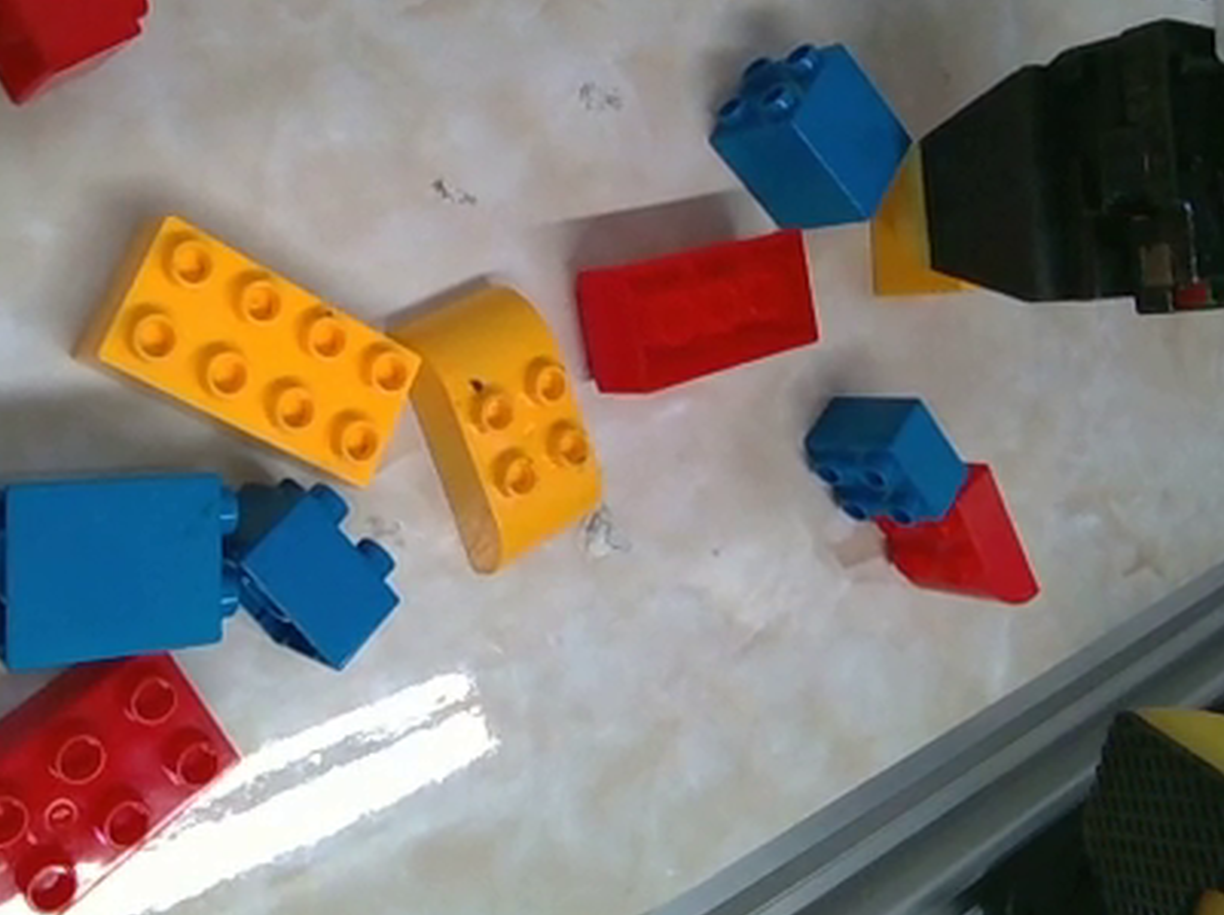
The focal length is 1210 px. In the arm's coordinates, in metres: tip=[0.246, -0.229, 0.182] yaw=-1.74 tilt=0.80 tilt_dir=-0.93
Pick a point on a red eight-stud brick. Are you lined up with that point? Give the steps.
Red eight-stud brick: pixel (59, 818)
Where the gripper would land if lowered straight down: (41, 575)
Gap right in the image ≈ 0.008 m
Gap up in the image ≈ -0.045 m
Image right, in the arm's axes = (cos(yaw), sin(yaw)) = (cos(-1.74), sin(-1.74)) = (-0.168, -0.986)
Image up, in the arm's axes = (-sin(yaw), cos(yaw)) = (0.986, -0.168)
Move = gap right × image right + gap up × image up = 0.008 × (-0.168, -0.986) + (-0.045) × (0.986, -0.168) = (-0.046, 0.000) m
Goal = tip + move = (0.246, -0.229) + (-0.046, 0.000) = (0.200, -0.229) m
Length of the move = √((-0.046)² + 0.000²) = 0.046 m
Lined up (within 0.02 m)? 0.046 ≥ 0.02, so no
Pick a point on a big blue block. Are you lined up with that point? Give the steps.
Big blue block: pixel (99, 565)
Where the gripper would land if lowered straight down: (41, 575)
Gap right in the image ≈ 0.010 m
Gap up in the image ≈ 0.001 m
Image right, in the arm's axes = (cos(yaw), sin(yaw)) = (cos(-1.74), sin(-1.74)) = (-0.168, -0.986)
Image up, in the arm's axes = (-sin(yaw), cos(yaw)) = (0.986, -0.168)
Move = gap right × image right + gap up × image up = 0.010 × (-0.168, -0.986) + 0.001 × (0.986, -0.168) = (-0.001, -0.010) m
Goal = tip + move = (0.246, -0.229) + (-0.001, -0.010) = (0.245, -0.239) m
Length of the move = √((-0.001)² + (-0.010)²) = 0.010 m
Lined up (within 0.02 m)? 0.010 < 0.02, so yes
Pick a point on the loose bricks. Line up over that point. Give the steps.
Loose bricks: pixel (248, 346)
Where the gripper would land if lowered straight down: (41, 575)
Gap right in the image ≈ 0.042 m
Gap up in the image ≈ 0.042 m
Image right, in the arm's axes = (cos(yaw), sin(yaw)) = (cos(-1.74), sin(-1.74)) = (-0.168, -0.986)
Image up, in the arm's axes = (-sin(yaw), cos(yaw)) = (0.986, -0.168)
Move = gap right × image right + gap up × image up = 0.042 × (-0.168, -0.986) + 0.042 × (0.986, -0.168) = (0.034, -0.048) m
Goal = tip + move = (0.246, -0.229) + (0.034, -0.048) = (0.280, -0.277) m
Length of the move = √(0.034² + (-0.048)²) = 0.059 m
Lined up before the move (within 0.02 m)? 0.059 ≥ 0.02, so no
